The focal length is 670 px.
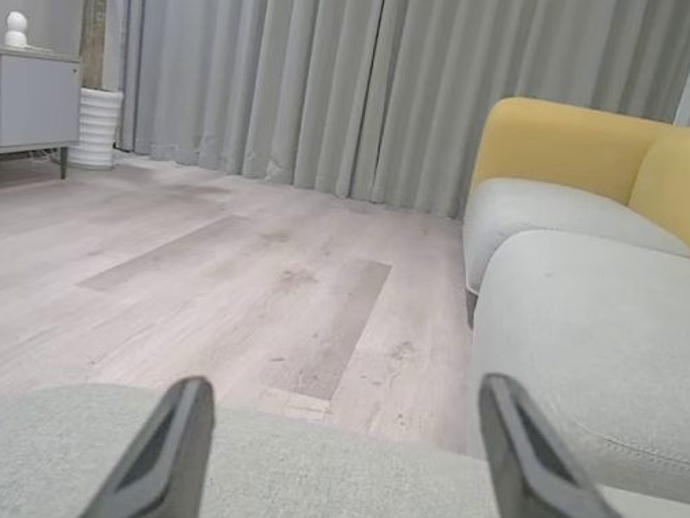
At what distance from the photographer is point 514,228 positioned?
1.764 meters

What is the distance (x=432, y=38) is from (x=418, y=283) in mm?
1772

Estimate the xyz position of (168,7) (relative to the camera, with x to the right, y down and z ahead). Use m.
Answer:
(-0.935, -1.323, 3.706)

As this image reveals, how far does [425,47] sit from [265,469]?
3.446 m

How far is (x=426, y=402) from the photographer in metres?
1.359

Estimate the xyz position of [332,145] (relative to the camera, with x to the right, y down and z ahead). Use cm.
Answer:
(-6.9, -60.5, 372.2)

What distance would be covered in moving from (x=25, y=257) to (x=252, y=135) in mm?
2112

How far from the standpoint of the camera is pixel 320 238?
2622 mm

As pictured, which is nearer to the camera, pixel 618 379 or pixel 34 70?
pixel 618 379

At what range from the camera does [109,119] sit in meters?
3.124

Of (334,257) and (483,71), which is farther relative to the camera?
(483,71)

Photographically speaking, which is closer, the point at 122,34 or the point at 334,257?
the point at 334,257

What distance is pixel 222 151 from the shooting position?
3.805 meters

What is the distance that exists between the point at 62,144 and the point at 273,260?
114.0cm

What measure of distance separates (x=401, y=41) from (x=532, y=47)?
2.161 ft

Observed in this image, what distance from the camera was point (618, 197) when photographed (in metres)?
2.692

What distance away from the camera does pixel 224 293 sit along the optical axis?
5.877 ft

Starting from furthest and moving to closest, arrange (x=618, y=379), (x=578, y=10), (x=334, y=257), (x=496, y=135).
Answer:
(x=578, y=10) > (x=496, y=135) > (x=334, y=257) > (x=618, y=379)

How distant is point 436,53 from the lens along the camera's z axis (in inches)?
140.36

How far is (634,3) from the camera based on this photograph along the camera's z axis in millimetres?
3399

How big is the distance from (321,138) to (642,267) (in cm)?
264.5

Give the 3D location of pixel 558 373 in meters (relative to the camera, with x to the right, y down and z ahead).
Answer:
(0.226, 0.122, 0.700)

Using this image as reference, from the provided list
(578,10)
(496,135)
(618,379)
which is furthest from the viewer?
(578,10)
